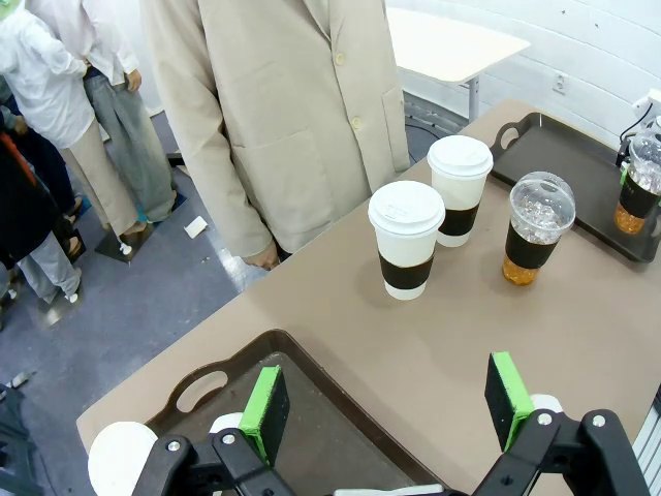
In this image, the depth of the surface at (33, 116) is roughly 118.1 cm.
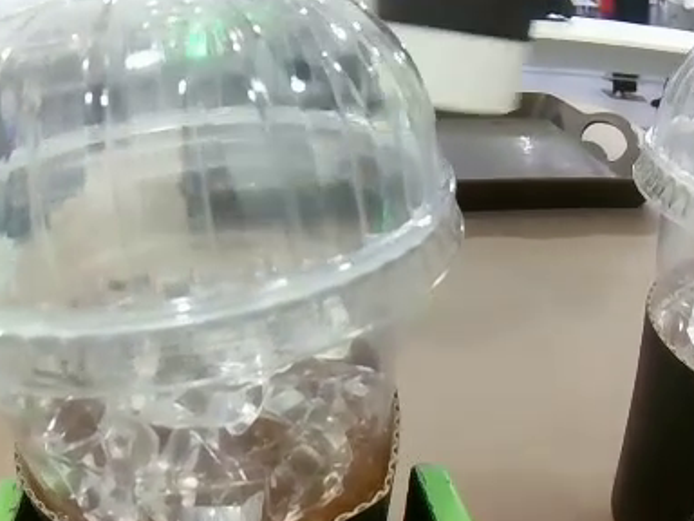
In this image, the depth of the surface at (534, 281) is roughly 38.0 cm.
